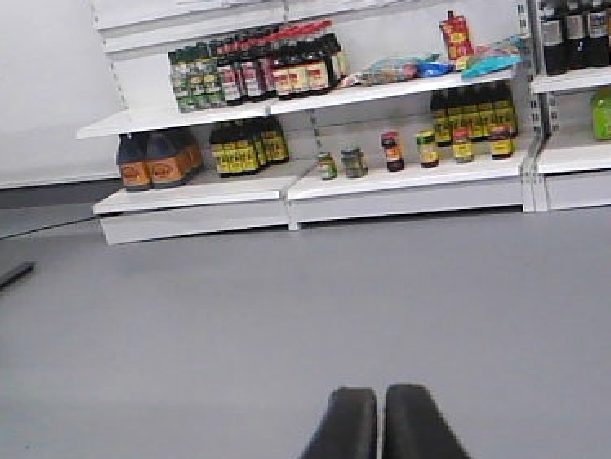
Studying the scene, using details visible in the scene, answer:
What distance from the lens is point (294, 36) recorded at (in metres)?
2.96

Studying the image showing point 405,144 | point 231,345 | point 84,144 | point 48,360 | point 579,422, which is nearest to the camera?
point 579,422

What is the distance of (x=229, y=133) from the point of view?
10.809ft

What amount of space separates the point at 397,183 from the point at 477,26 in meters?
0.65

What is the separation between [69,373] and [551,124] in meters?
1.82

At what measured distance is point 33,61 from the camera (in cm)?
379.1

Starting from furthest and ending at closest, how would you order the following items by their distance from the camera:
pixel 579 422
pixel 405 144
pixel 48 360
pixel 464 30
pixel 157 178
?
pixel 157 178, pixel 405 144, pixel 464 30, pixel 48 360, pixel 579 422

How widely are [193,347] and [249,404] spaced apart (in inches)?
16.43

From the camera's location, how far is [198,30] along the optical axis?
335.3 cm

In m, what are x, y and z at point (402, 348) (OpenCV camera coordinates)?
(0.243, 0.302, 2.020)

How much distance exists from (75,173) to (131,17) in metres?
0.91

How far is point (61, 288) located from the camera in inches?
119.93

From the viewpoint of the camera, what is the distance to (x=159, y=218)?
3.30 metres

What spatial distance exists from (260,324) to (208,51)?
1312 millimetres

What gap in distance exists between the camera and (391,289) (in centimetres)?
235.2

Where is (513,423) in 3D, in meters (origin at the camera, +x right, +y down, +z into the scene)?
(0.425, 0.400, 1.627)

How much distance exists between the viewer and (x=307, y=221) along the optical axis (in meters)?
3.02

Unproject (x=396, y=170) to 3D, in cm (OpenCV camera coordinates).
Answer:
(32.7, -21.3, 292.7)

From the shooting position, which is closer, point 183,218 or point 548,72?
point 548,72

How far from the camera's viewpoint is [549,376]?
5.727 feet

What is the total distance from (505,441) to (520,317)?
0.50 m

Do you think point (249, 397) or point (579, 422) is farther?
point (249, 397)
